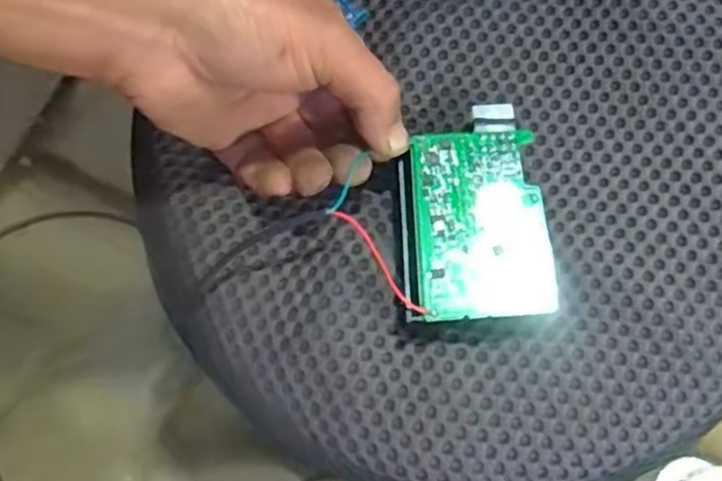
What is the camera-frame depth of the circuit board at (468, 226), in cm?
28.1
